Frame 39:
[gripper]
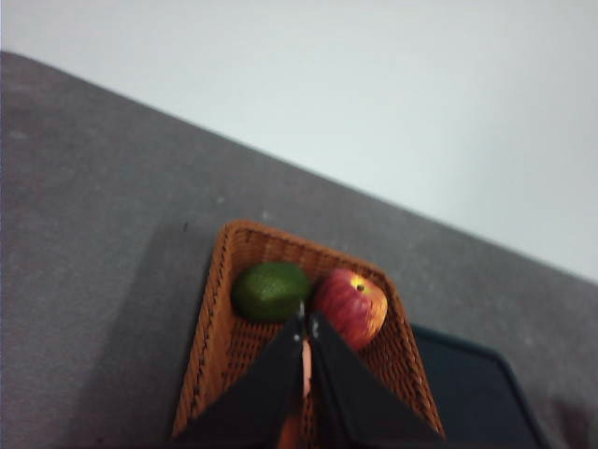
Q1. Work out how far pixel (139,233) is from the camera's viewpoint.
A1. 447 mm

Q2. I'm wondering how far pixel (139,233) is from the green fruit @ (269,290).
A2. 169 mm

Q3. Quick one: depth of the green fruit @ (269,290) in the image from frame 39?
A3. 372 mm

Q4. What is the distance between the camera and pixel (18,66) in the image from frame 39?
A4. 611 mm

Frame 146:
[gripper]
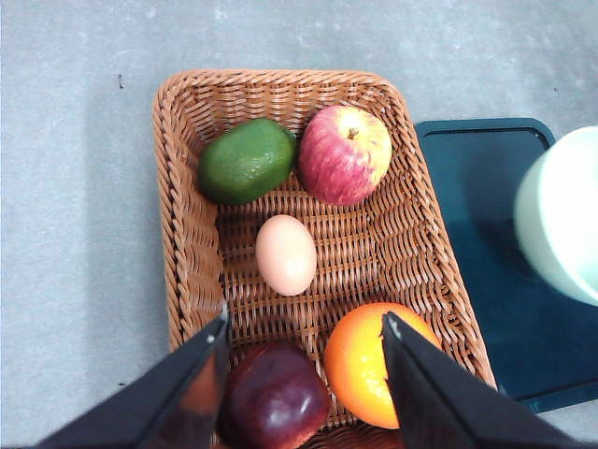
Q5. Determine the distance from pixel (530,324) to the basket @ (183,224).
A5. 300 mm

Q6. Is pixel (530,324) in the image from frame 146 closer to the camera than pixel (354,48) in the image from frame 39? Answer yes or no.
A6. Yes

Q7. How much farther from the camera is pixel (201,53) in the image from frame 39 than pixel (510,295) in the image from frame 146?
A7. 274 mm

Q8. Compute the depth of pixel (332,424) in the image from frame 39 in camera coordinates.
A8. 83 mm

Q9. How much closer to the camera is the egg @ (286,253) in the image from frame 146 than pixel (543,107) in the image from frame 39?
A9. 421 mm

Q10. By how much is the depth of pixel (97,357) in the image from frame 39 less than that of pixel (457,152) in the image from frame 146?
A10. 101 mm

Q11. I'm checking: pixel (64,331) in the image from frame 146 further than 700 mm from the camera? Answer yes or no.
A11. No

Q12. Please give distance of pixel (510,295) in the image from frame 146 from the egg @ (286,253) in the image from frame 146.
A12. 212 mm

